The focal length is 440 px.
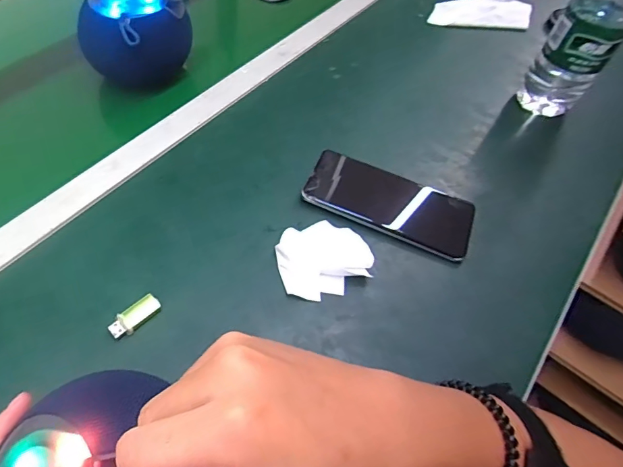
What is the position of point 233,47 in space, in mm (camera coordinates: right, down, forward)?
(-208, -490, 1098)

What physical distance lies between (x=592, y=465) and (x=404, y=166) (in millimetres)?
291

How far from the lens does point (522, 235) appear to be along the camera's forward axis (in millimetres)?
467

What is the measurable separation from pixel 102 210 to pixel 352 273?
247mm

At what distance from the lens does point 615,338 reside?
31.09 inches

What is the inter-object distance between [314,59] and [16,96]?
39.9 centimetres

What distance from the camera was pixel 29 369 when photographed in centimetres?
31.4

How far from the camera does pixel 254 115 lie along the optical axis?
505mm

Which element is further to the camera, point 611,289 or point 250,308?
point 611,289

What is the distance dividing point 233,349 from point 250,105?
0.399 m

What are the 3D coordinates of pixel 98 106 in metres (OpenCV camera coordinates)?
(-0.294, -0.174, 0.551)

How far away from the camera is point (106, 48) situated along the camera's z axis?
465 millimetres

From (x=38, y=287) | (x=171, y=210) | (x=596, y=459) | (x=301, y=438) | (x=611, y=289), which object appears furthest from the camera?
(x=611, y=289)

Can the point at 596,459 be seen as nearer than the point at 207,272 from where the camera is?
Yes

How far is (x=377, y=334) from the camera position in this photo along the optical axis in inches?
15.18

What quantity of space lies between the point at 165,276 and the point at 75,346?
3.61 inches

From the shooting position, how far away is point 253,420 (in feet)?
0.505

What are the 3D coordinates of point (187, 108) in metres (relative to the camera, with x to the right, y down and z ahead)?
(-0.151, -0.152, 0.503)

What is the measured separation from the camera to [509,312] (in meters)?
0.423

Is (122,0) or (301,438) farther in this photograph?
(122,0)

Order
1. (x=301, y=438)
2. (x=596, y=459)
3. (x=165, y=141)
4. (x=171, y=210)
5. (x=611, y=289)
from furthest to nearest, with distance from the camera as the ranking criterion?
(x=611, y=289)
(x=165, y=141)
(x=171, y=210)
(x=596, y=459)
(x=301, y=438)

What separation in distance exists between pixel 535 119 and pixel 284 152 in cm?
32.3

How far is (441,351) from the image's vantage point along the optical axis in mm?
382
